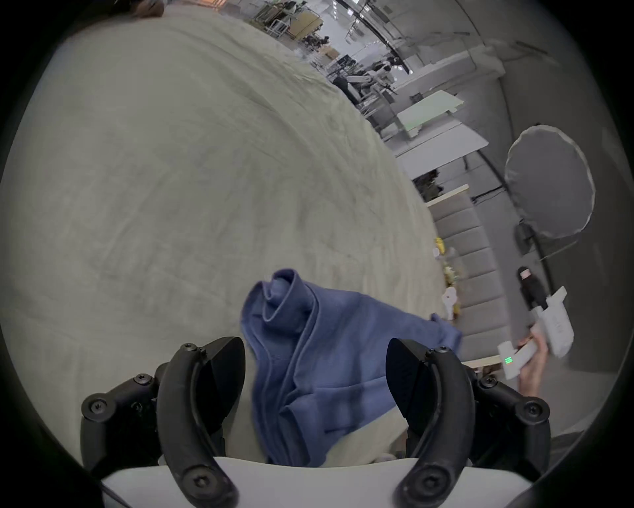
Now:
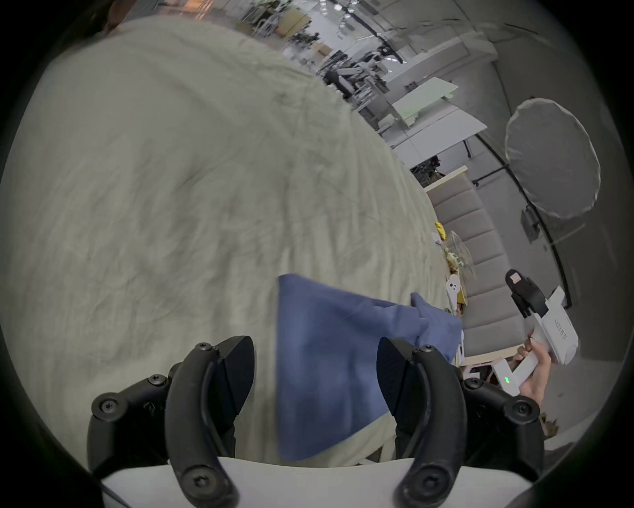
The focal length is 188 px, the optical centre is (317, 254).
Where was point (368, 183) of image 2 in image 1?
[394, 208]
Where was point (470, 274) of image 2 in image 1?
[465, 287]
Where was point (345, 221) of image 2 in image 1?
[388, 248]
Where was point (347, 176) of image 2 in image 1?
[383, 204]
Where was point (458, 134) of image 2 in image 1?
[460, 150]
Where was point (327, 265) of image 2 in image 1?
[383, 287]
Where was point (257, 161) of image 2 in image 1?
[335, 196]
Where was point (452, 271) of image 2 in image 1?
[448, 284]
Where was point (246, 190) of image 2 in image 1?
[337, 227]
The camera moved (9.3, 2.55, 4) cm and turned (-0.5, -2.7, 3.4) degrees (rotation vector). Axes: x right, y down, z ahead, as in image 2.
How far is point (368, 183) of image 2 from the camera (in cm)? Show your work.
In image 1: (394, 208)
Lens distortion: too large to triangulate
Depth by eye ≈ 38.1 cm
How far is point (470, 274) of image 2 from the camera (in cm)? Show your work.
In image 1: (465, 287)
Lens distortion: too large to triangulate
Depth by eye ≈ 80.0 cm
